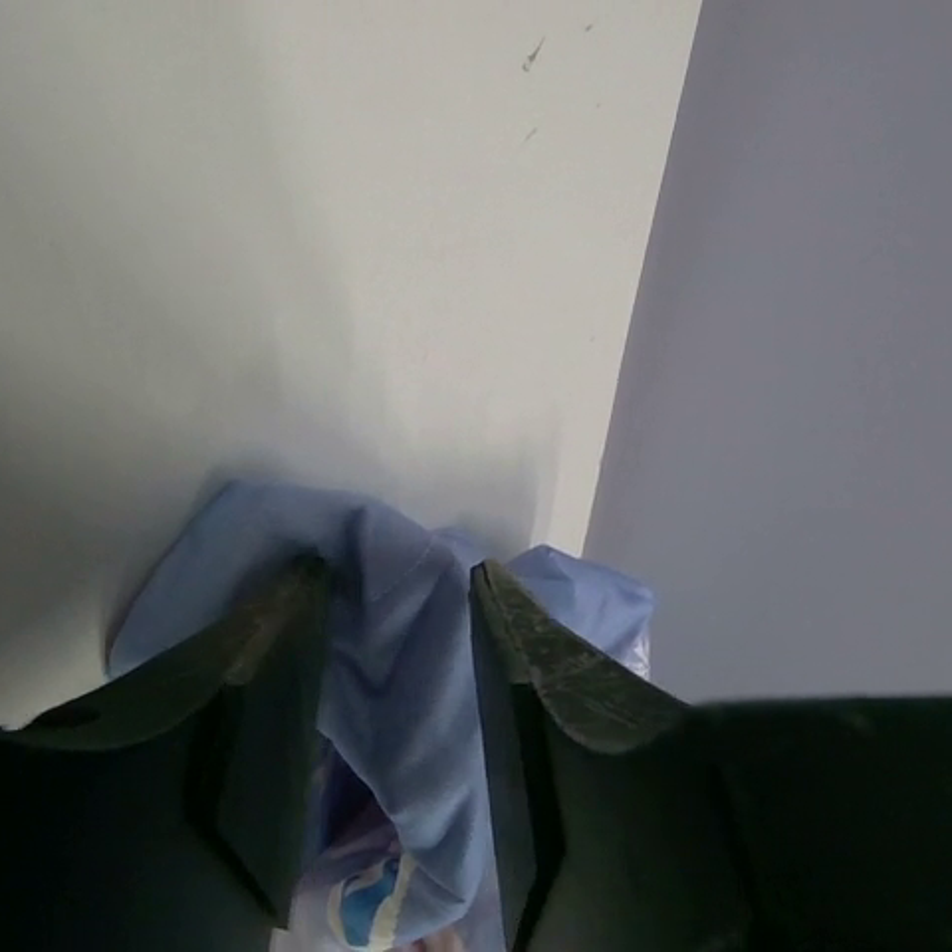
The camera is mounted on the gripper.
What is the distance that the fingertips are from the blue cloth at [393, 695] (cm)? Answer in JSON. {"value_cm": 2.7}
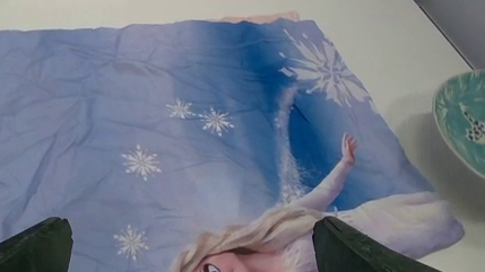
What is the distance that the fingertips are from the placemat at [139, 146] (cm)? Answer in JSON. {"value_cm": 33.8}
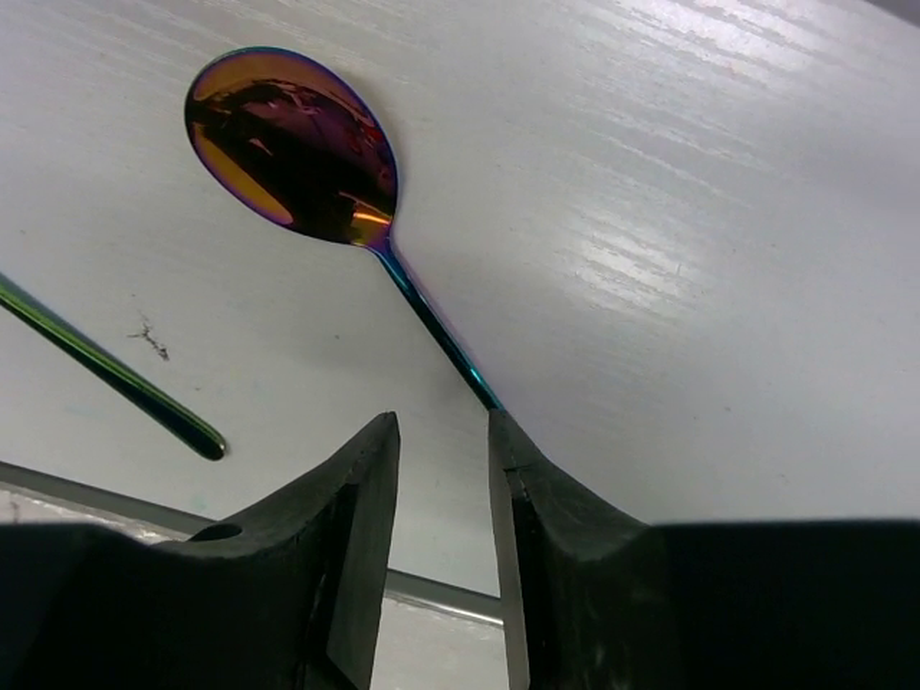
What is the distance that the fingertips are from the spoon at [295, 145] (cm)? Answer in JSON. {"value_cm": 7.7}
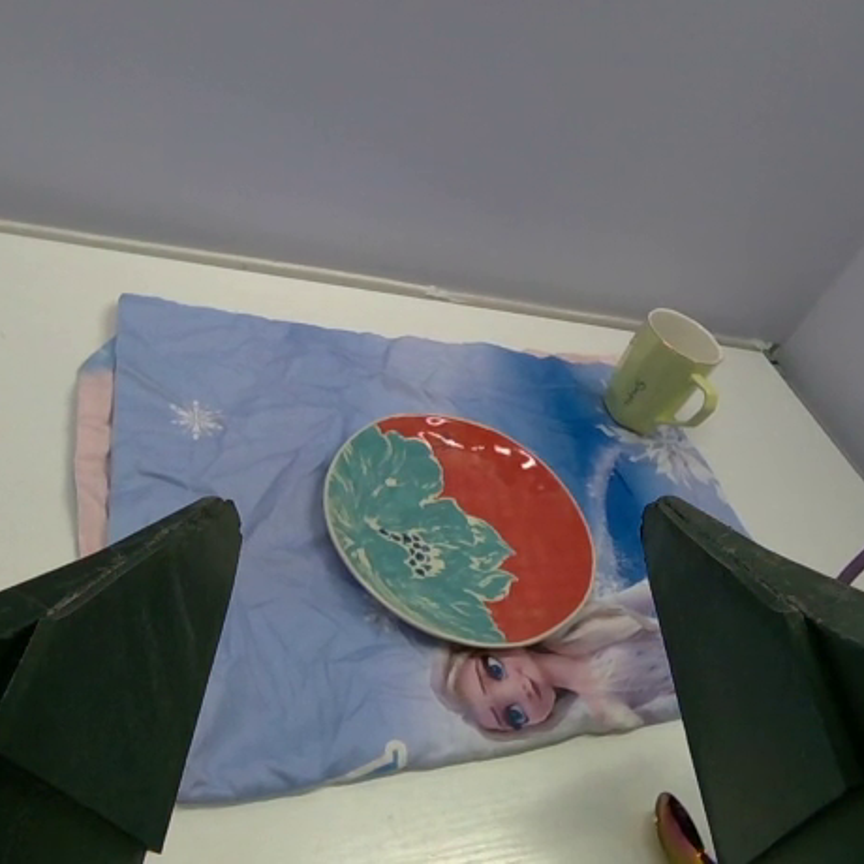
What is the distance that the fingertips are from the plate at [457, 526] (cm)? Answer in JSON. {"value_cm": 41.8}
